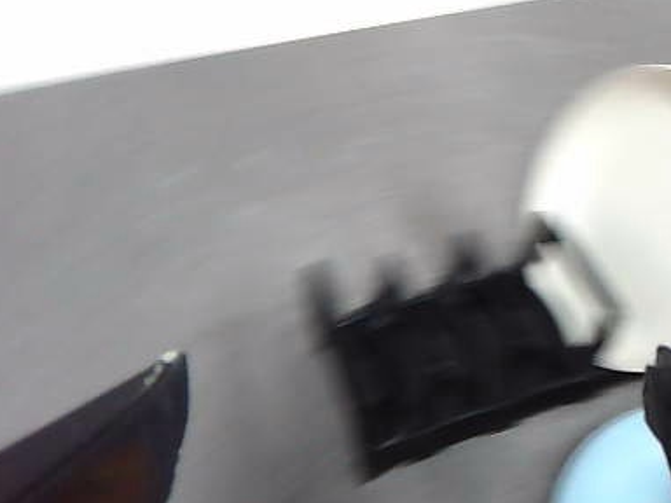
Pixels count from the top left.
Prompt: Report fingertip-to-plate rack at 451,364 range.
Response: about 41cm

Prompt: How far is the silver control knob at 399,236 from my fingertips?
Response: no silver control knob in this image

